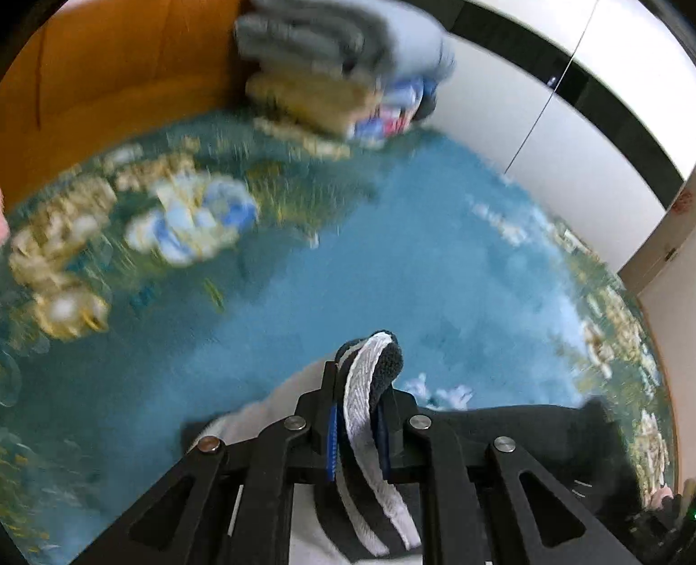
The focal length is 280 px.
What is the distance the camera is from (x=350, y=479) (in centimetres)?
7.2

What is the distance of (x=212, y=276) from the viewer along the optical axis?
27.2 centimetres

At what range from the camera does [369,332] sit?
0.29m

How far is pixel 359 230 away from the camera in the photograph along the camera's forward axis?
0.40 meters

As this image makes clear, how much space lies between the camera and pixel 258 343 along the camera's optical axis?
24.1 centimetres

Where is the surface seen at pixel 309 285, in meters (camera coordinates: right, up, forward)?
(-0.043, -0.003, 0.306)

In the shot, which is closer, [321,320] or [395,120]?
[321,320]

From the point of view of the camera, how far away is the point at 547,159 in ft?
3.60

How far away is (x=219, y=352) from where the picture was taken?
0.22m

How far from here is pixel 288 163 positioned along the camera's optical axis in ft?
1.57

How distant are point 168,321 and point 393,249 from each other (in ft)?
1.01

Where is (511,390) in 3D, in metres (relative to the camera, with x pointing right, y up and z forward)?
(0.208, -0.135, 0.290)

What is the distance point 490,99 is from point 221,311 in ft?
5.11

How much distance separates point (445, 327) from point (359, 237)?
0.565 ft

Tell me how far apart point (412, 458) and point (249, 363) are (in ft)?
0.64

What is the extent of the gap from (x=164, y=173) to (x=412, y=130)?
2.979 ft

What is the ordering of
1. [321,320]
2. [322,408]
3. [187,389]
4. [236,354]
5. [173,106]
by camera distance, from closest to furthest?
[322,408], [187,389], [236,354], [321,320], [173,106]

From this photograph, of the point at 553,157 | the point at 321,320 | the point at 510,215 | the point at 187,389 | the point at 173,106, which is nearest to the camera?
the point at 187,389

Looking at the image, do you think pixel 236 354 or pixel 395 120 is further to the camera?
pixel 395 120

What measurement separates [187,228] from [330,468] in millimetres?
336

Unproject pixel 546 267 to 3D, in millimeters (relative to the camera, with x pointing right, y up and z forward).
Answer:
(499, 44, 568)

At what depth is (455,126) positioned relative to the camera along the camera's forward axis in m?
1.25

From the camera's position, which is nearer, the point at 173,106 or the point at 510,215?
the point at 173,106
